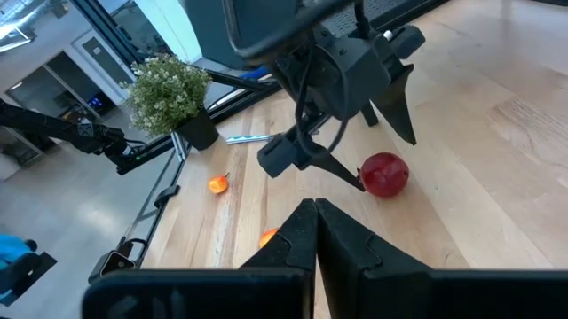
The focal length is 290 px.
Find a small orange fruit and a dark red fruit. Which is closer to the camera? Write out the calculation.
Small orange fruit: at (217, 182), depth ≈ 47.7 cm
Dark red fruit: at (383, 173), depth ≈ 28.3 cm
Depths: 28.3 < 47.7
Closer: dark red fruit
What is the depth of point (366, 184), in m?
0.301
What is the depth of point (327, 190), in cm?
36.2
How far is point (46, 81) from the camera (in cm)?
440.8
